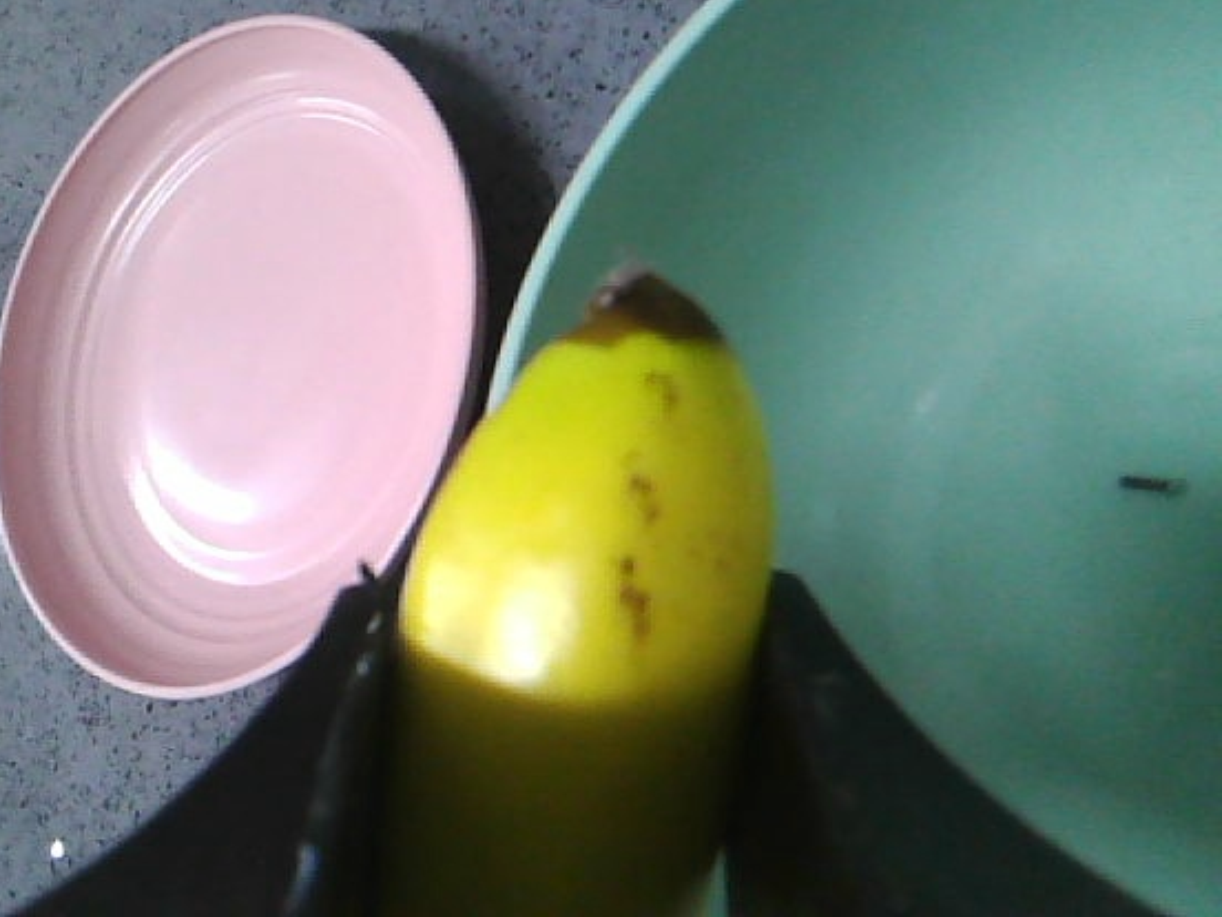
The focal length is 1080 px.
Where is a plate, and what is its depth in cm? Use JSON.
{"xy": [235, 339], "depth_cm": 34.3}
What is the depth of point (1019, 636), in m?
0.20
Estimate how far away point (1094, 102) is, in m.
0.19
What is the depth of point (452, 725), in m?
0.09
